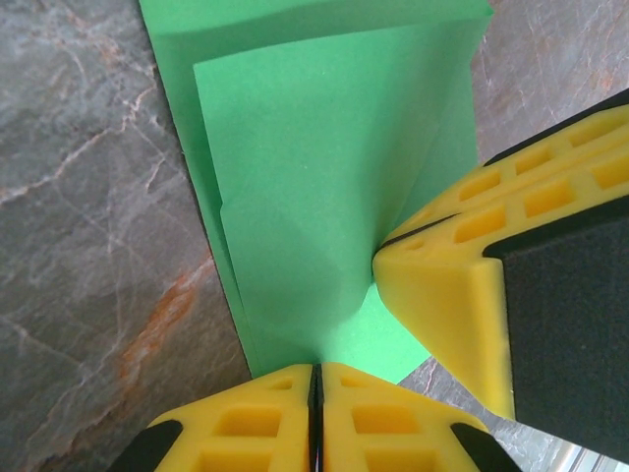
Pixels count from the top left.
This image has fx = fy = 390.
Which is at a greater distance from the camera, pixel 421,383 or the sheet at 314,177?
pixel 421,383

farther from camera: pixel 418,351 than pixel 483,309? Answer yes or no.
yes

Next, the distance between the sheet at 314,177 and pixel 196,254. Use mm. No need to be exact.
roughly 29 millimeters

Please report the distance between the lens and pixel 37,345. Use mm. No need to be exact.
roughly 61 millimeters

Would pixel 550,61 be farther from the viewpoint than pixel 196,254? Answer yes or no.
yes

